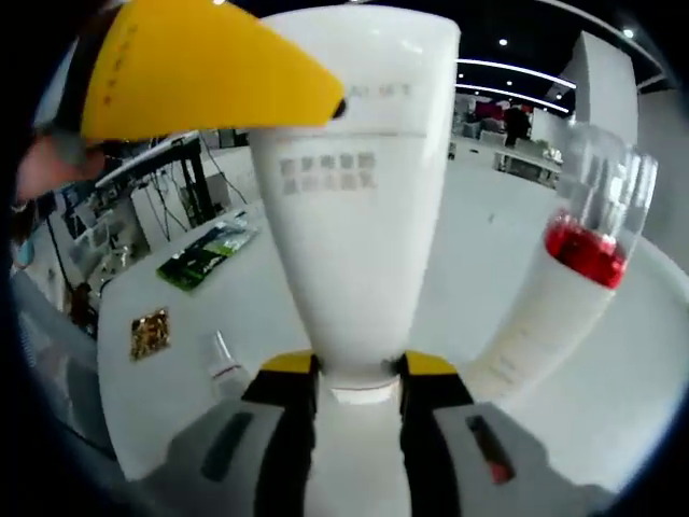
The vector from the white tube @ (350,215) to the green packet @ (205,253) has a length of 32.0cm.
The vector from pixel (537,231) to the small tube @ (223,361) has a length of 49.5cm.
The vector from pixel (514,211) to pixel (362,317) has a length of 48.6cm.
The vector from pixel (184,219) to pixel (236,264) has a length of 161.8cm.
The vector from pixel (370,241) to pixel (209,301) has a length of 23.1cm.
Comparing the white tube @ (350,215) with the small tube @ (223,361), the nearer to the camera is the white tube.
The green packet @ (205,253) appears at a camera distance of 28.1cm.
